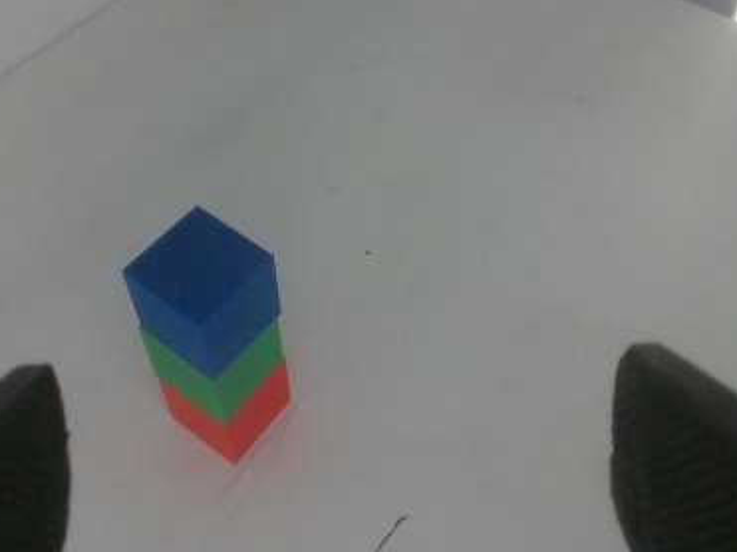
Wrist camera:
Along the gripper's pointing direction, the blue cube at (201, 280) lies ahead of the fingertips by 26.1 cm.
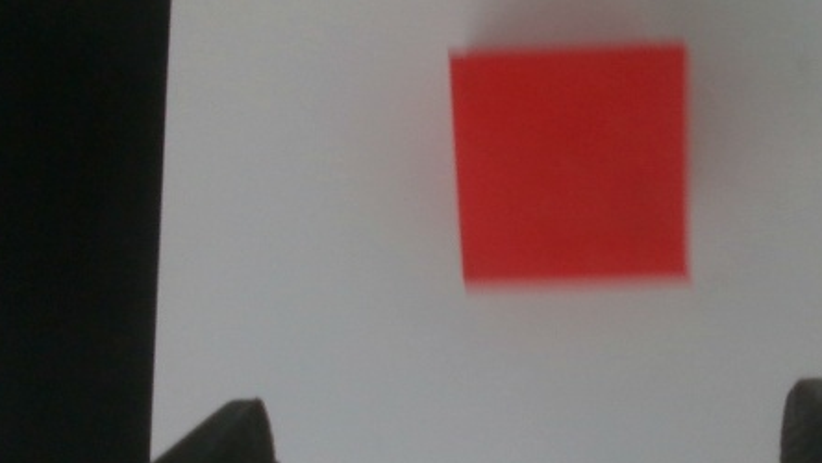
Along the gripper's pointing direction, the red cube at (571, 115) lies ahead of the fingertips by 6.6 cm.
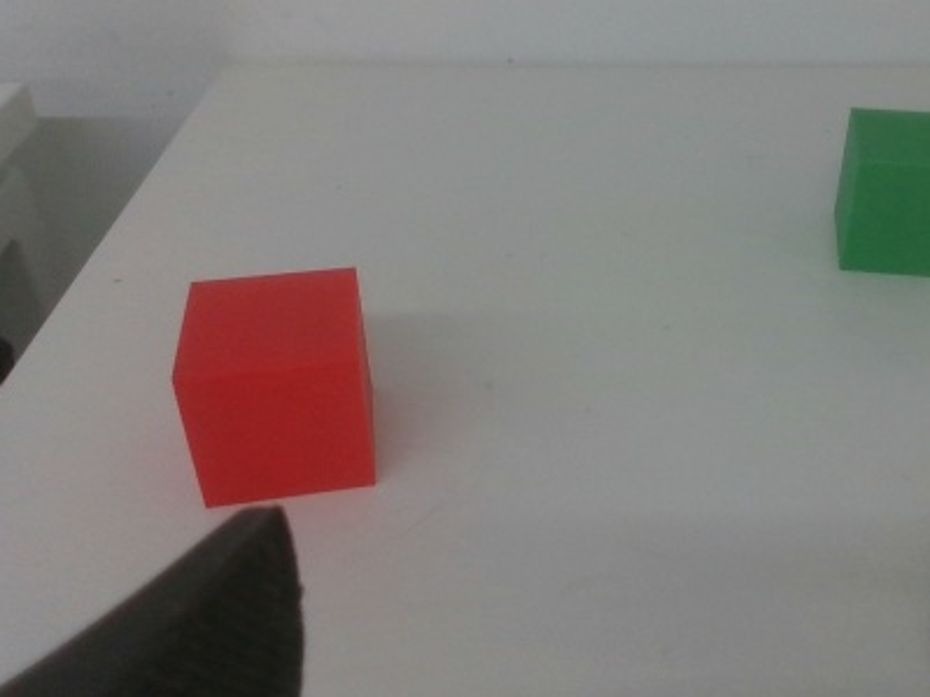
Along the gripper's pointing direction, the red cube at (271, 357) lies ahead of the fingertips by 18.1 cm.
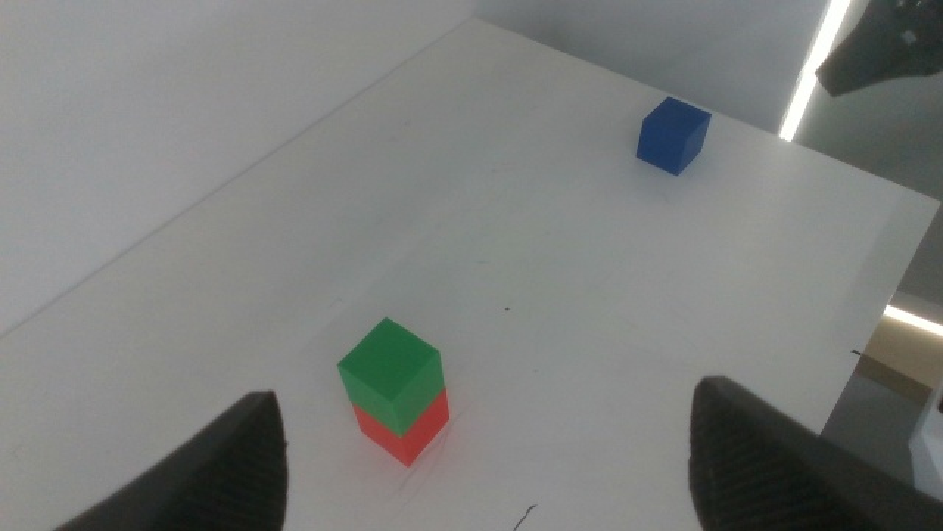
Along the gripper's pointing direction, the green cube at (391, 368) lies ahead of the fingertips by 28.3 cm.
